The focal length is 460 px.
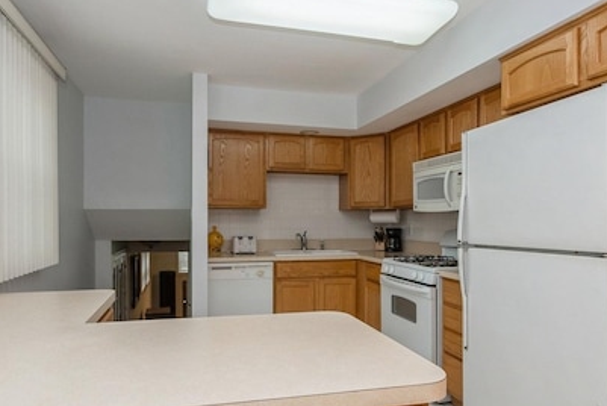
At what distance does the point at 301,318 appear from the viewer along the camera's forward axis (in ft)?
4.69

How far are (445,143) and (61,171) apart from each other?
2921 mm

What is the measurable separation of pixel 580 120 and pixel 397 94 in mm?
1839

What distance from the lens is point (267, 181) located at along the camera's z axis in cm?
459

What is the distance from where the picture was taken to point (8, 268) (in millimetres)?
2072

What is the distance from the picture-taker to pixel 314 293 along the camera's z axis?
4.08 metres

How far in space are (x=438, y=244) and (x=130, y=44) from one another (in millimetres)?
2905

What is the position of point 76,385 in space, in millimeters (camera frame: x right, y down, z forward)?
(-435, 349, 854)

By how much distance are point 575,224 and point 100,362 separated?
1632 mm

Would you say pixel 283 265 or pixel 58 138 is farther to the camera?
pixel 283 265

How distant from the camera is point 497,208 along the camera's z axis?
2.11 meters

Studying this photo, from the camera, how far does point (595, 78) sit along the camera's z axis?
192 cm

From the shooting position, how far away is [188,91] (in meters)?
4.07

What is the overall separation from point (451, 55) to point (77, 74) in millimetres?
2819

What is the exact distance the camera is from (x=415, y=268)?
10.5 feet

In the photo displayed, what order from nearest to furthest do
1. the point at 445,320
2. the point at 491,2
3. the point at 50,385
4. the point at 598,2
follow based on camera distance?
the point at 50,385 < the point at 598,2 < the point at 491,2 < the point at 445,320

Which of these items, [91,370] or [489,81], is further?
[489,81]

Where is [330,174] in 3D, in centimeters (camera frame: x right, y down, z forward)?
(27, -29, 476)

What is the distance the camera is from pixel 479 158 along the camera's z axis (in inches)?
89.0

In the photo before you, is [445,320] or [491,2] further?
[445,320]

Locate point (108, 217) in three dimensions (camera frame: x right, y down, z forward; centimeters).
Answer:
(-192, 14, 442)

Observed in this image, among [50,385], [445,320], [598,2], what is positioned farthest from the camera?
[445,320]

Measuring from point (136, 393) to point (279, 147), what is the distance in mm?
3630
